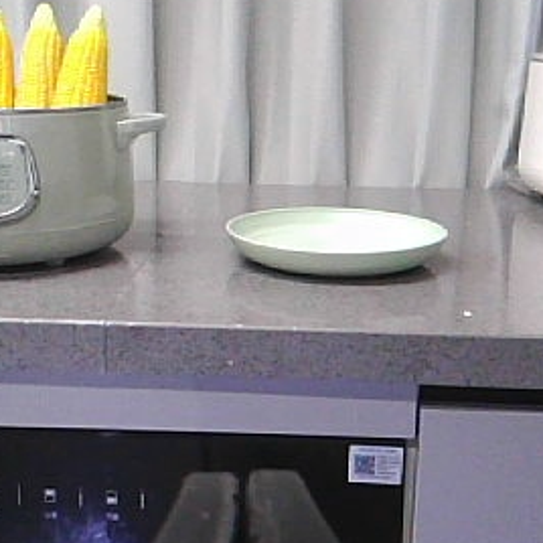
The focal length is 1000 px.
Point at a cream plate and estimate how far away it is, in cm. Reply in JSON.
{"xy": [369, 236], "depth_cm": 95.7}
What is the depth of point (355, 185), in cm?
133.1
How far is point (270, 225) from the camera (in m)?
0.966
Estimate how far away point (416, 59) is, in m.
1.280
